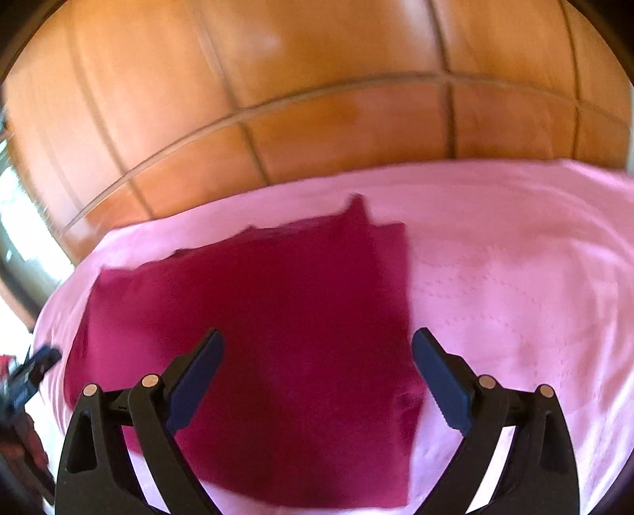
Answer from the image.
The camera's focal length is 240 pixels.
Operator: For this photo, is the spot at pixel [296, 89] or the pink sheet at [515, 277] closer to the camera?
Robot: It's the pink sheet at [515, 277].
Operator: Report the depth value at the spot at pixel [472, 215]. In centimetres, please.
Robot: Maybe 25.5 cm.
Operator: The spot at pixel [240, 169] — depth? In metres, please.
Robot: Depth: 0.472 m.
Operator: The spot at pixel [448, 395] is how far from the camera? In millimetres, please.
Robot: Approximately 69 mm.
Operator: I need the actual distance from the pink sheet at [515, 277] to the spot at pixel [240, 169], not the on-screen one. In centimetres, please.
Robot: That's roughly 50.7 cm.
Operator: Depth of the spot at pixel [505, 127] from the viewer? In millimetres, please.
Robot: 303 mm, roughly.
